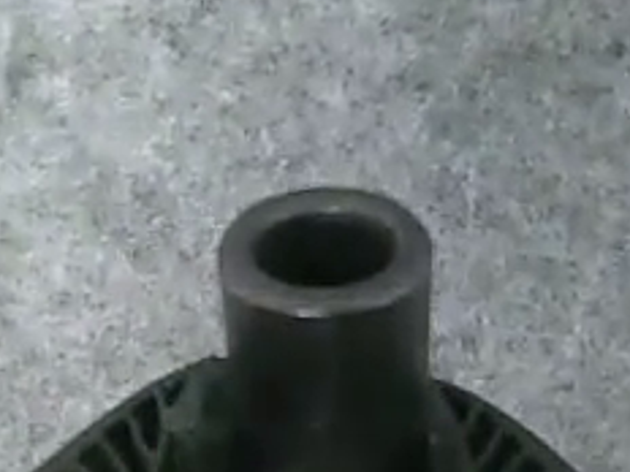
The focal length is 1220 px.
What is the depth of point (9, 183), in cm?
22.6
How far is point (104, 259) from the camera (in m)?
0.222
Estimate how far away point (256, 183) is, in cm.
22.1
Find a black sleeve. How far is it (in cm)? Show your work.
Location: (324, 370)
Edge pixels: (234, 392), (430, 388)
Size in the image = √((430 − 234)² + (392 − 388)²) = 196 px
Actual size ≈ 1.9 cm
Depth = focal length × actual size ÷ size in the image = 1220 × 1.9 ÷ 196 = 11.8 cm
